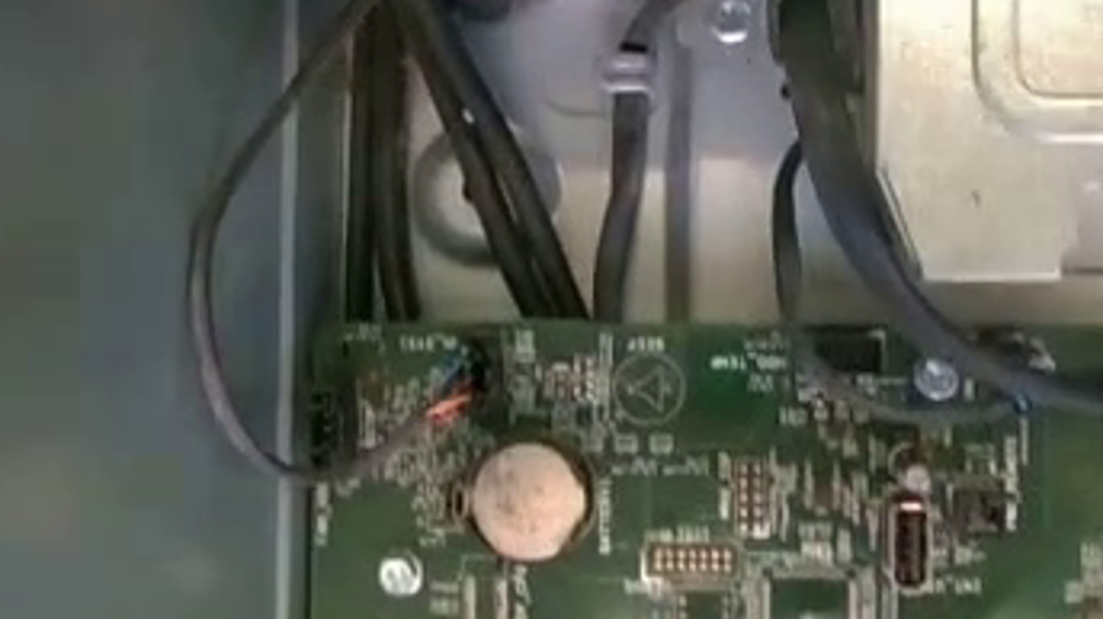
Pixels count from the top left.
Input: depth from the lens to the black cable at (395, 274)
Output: Seen from the camera, the black cable at (395, 274) lies at a depth of 9.4 inches.
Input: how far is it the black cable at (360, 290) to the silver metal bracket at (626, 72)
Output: The Euclidean distance from the black cable at (360, 290) to the silver metal bracket at (626, 72) measures 2.5 inches.
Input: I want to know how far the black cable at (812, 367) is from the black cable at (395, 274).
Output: The black cable at (395, 274) lies at a distance from the black cable at (812, 367) of about 3.2 inches.
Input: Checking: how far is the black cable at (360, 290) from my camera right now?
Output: The range from the camera to the black cable at (360, 290) is 9.3 inches.
